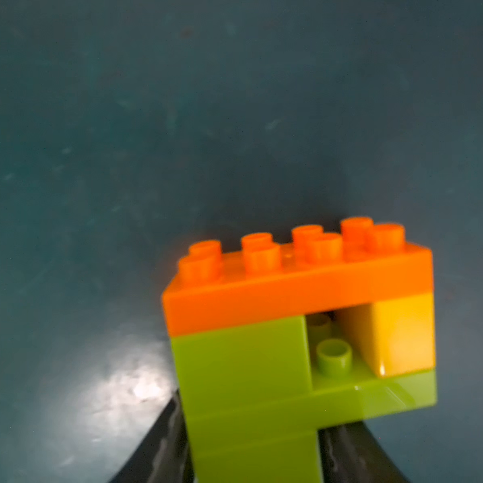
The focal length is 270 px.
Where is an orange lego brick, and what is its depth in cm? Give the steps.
Location: (351, 274)
Edge pixels: (163, 293), (428, 248)
Apparent span = √((428 - 163)² + (293 - 248)²) = 269 px
Actual span ≈ 6.3 cm
Depth = focal length · actual span / apparent span = 270 · 6.3 / 269 = 6.3 cm
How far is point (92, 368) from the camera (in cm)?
9.7
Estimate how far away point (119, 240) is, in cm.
9.2
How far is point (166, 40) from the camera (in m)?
0.085
